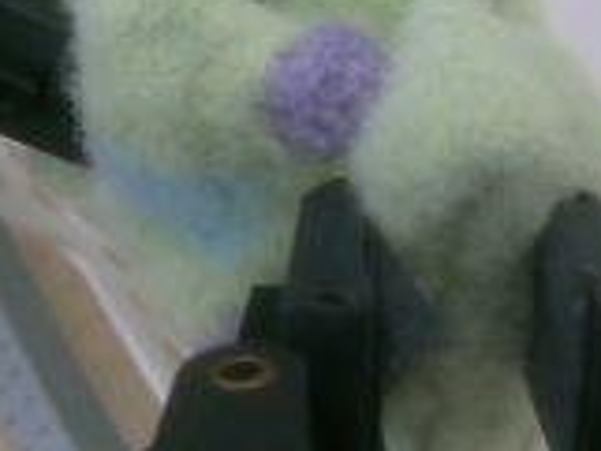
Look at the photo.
The straight-line distance between the surface at (461, 54) and the surface at (517, 72) is 6 mm.
The straight-line distance between the surface at (80, 50) and the surface at (569, 434) is 65 mm.
The straight-line distance between the surface at (274, 165) and the surface at (502, 259) is 28 mm.
The range from the camera to the surface at (517, 72) is 87 mm.
From where the picture was taken, the surface at (274, 165) is about 93 mm away.
